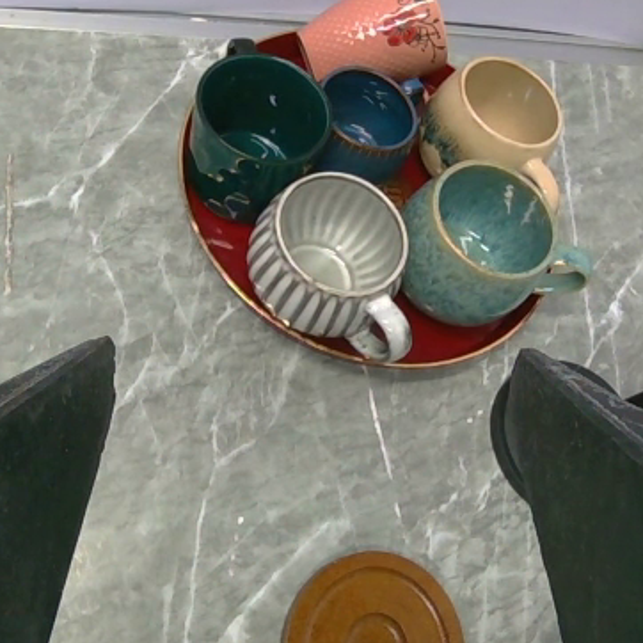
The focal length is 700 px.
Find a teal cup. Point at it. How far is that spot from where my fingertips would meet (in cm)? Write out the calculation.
Where the fingertips would meet: pixel (311, 360), depth ≈ 14.9 cm
Teal cup: pixel (485, 247), depth ≈ 51.4 cm
Ahead = object depth - fingertip depth = 51.4 - 14.9 = 36.5 cm
Right of the fingertips ≈ 11.4 cm
Down from the fingertips ≈ -4.0 cm
Total distance = sqrt(ahead^2 + right^2 + down^2) = sqrt(36.5^2 + 11.4^2 + (-4.0)^2) = 38.4 cm
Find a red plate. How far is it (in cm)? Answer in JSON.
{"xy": [437, 343], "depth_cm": 49.3}
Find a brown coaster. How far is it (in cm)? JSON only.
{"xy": [370, 629], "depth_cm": 40.0}
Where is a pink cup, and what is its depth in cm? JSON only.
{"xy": [386, 29], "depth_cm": 51.9}
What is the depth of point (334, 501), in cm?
43.6
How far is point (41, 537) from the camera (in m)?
0.114
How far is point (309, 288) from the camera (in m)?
0.415
